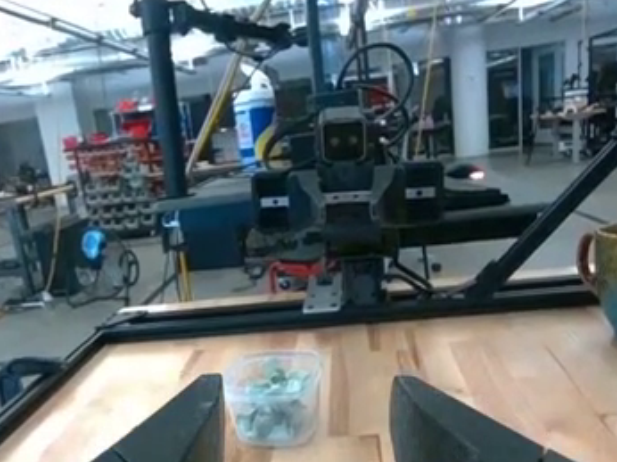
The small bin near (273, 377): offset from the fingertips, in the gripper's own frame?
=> 3 mm to the right, 167 mm down, 329 mm forward
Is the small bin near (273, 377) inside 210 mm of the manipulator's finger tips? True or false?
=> false
